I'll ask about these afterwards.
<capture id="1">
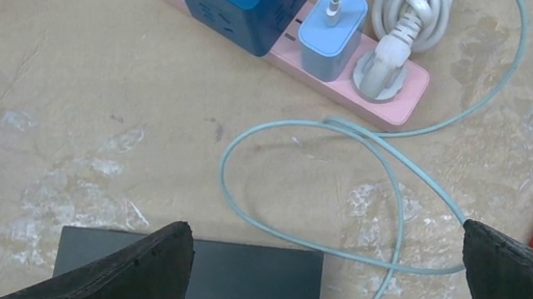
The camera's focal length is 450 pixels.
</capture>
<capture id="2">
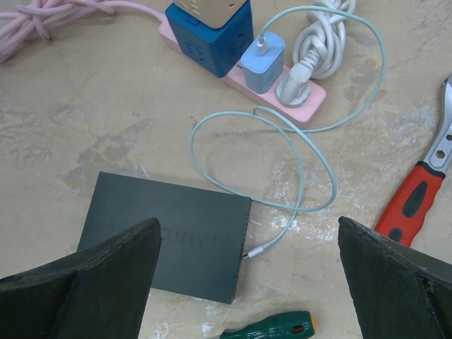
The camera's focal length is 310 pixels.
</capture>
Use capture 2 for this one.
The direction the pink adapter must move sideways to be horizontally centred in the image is left.
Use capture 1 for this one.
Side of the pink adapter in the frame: right.
